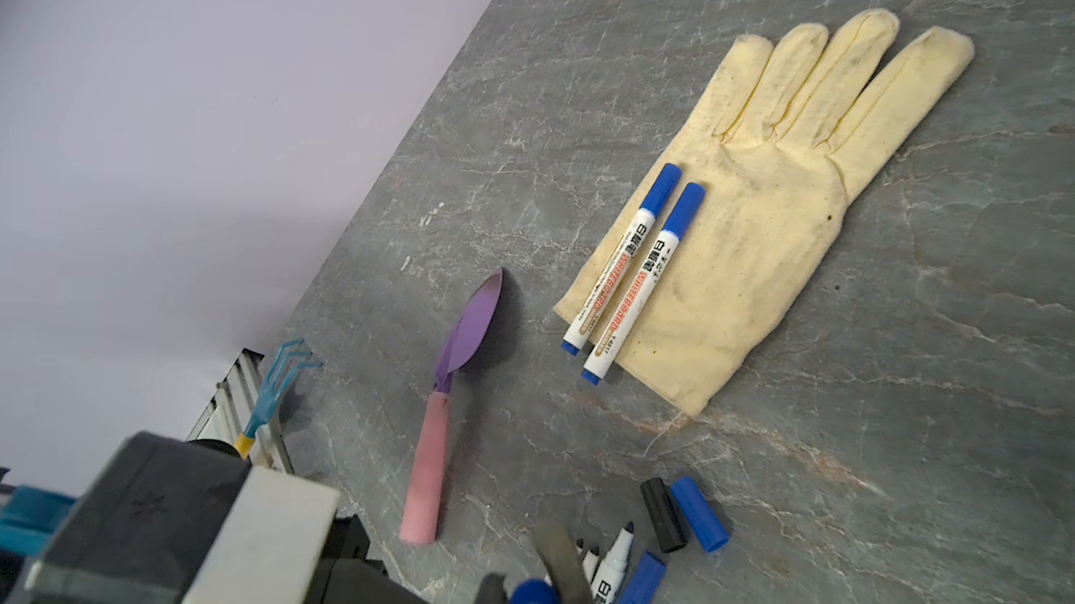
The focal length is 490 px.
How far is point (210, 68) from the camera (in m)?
0.526
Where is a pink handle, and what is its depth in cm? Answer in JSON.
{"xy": [431, 453], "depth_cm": 35.5}
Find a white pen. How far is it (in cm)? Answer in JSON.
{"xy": [682, 215], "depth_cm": 31.1}
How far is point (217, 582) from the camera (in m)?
0.092
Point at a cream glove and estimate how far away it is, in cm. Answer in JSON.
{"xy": [788, 136], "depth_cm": 29.5}
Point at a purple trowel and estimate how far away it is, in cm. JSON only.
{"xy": [465, 338], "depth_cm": 37.2}
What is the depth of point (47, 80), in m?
0.466
